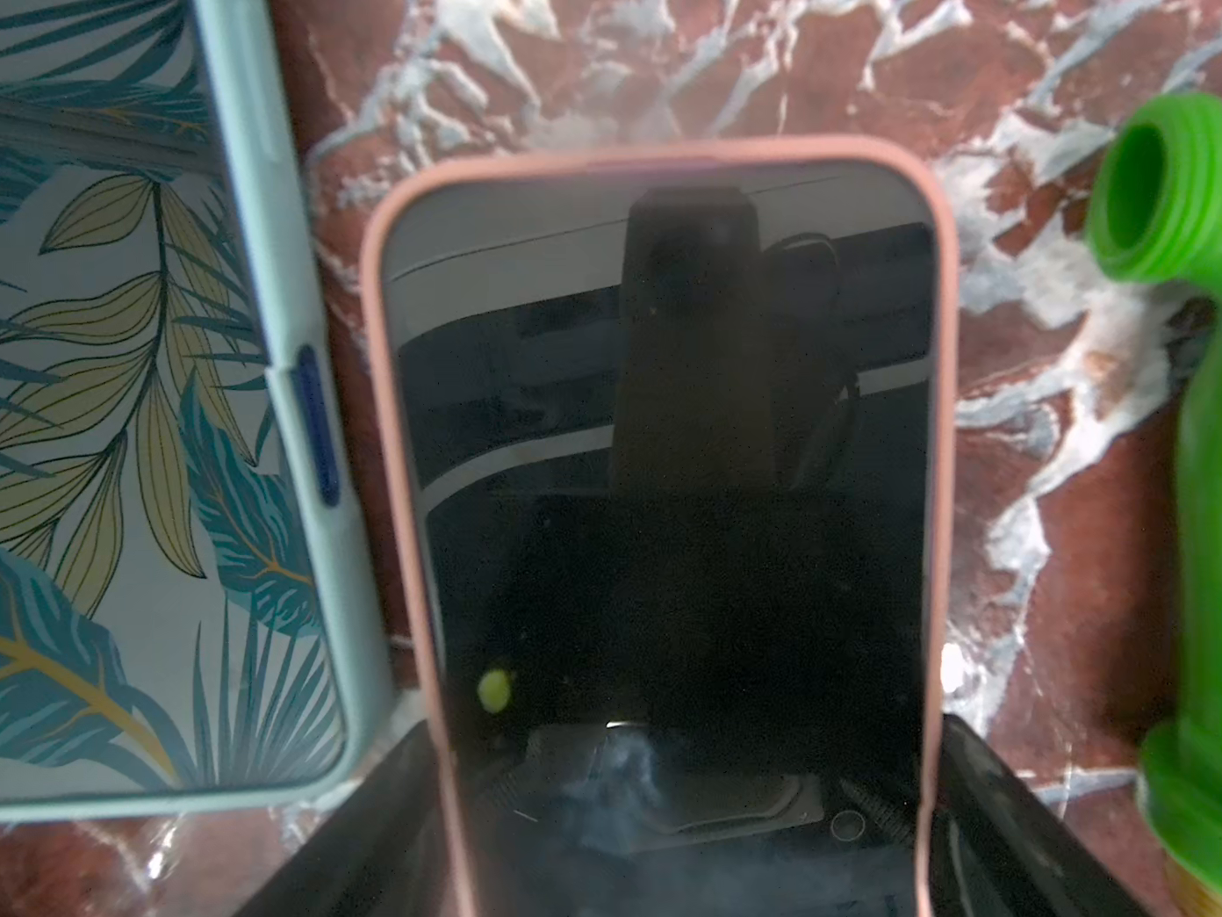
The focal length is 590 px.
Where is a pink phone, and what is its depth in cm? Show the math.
Location: (577, 383)
Opposite edges: (397, 535), (949, 535)
Size in the image = 949 - 397 = 552 px
True size: about 7.8 cm
Distance from the camera = focal length * true size / size in the image = 590 * 7.8 / 552 = 8.3 cm
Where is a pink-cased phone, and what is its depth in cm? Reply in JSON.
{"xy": [700, 156], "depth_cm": 7.5}
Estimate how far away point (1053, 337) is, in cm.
8.6
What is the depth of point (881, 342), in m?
0.078
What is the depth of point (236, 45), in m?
0.070
